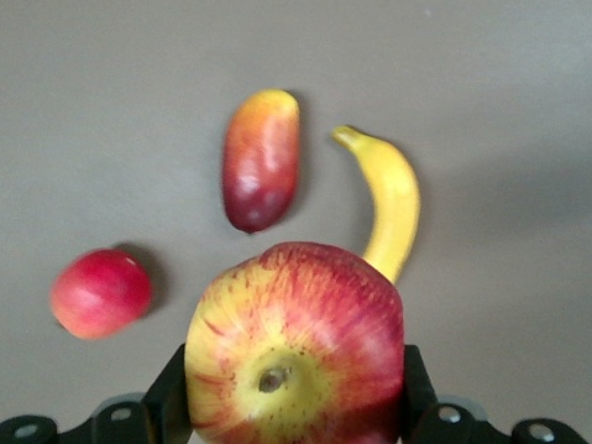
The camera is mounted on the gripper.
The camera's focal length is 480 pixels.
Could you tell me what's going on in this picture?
Several pieces of fruit, or realistic-looking fruit, are spread out on a plain grey surface. A big red and yellow apple is close to the camera between the dark parts of a gripper, with a banana, a mango-like fruit and a small reddish-pink fruit beyond it.
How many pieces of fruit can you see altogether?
There are four pieces of fruit in view.
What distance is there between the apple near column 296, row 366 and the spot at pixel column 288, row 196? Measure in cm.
~27.6 centimetres.
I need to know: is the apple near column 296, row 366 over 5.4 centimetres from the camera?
Yes.
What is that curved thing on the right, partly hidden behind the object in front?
It's a yellow banana.
